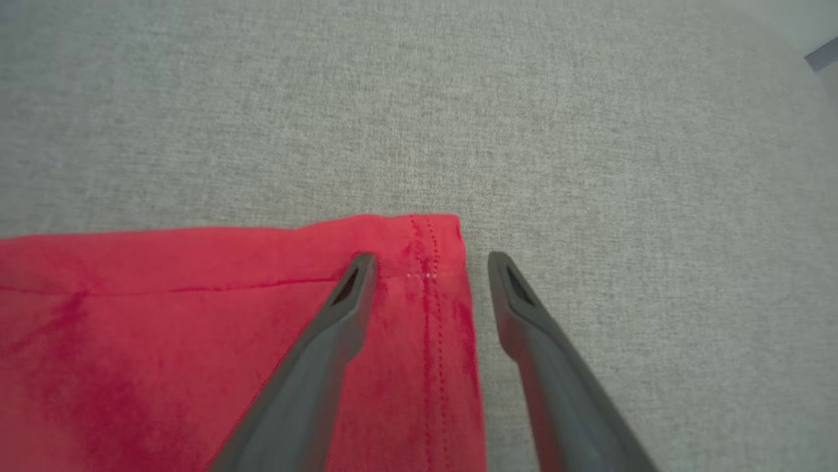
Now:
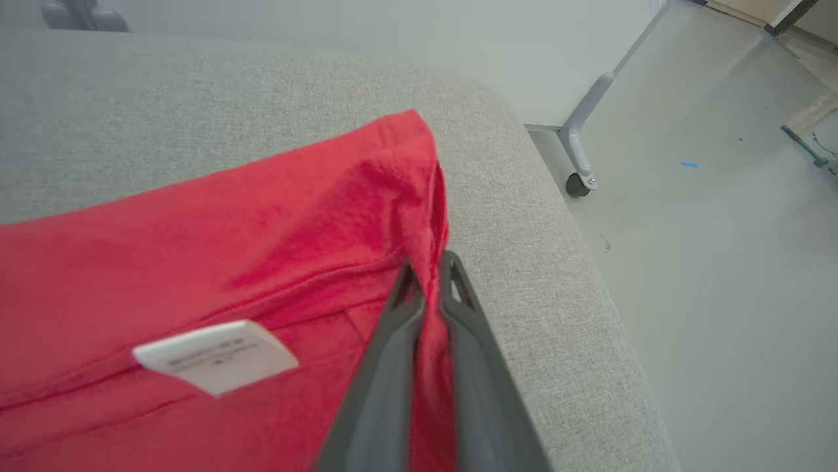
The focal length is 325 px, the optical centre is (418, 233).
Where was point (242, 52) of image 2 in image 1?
out of view
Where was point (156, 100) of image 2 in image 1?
[351, 91]
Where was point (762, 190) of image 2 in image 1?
out of view
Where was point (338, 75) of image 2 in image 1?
[618, 34]
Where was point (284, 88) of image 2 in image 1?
[543, 67]
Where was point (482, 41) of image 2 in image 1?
out of view
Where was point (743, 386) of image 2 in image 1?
out of view
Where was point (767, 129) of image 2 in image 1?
out of view
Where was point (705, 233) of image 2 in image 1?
out of view
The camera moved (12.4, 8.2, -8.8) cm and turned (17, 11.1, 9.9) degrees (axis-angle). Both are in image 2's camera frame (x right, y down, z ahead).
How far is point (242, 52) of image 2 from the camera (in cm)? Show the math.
Same point in image 1: out of view, so can't triangulate
Estimated depth ≈ 27.8 cm
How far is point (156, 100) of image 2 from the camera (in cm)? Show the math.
Same point in image 1: (351, 91)
Lens distortion: too large to triangulate
Estimated depth ≈ 21.7 cm
